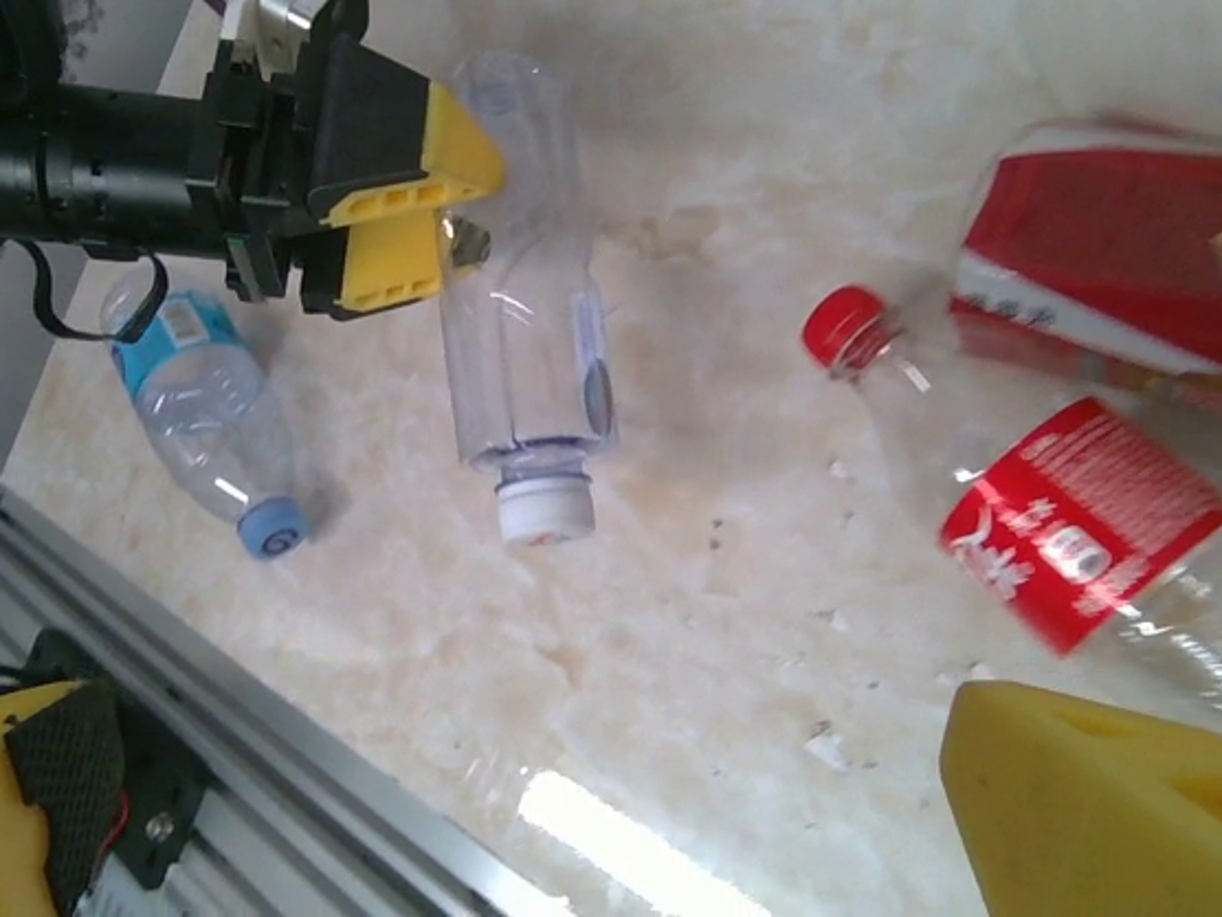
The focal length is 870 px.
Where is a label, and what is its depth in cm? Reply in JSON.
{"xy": [1069, 526], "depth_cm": 22.1}
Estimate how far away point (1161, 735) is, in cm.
7.6
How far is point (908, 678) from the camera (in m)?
0.289
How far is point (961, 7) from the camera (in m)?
0.338
